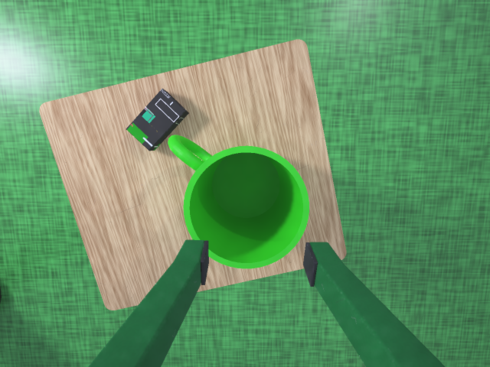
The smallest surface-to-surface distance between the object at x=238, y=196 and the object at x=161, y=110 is 3.0 centimeters.
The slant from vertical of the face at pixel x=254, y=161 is 90°.
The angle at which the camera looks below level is 82°.
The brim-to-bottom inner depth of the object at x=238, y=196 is 11.8 centimeters.
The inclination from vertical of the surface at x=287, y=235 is 0°.
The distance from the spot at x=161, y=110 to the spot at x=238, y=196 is 12.6 centimeters.
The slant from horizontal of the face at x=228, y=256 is 89°.
